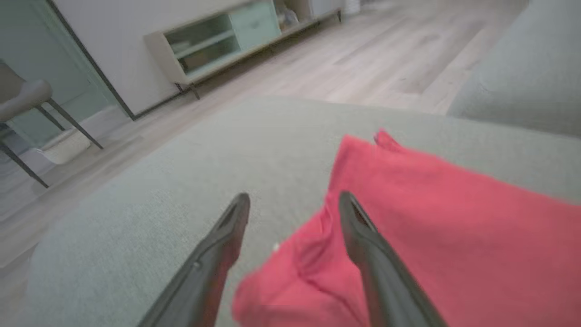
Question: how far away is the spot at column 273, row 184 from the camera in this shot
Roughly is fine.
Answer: 0.2m

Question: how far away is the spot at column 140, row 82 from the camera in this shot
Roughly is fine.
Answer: 1.7m

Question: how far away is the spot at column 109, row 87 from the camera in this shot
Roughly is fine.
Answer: 1.6m

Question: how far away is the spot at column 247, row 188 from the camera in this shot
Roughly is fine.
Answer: 0.2m

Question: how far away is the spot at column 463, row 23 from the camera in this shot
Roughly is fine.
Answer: 1.5m

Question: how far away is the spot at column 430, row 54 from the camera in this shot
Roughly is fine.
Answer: 1.3m

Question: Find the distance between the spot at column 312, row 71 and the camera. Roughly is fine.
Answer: 1.6m

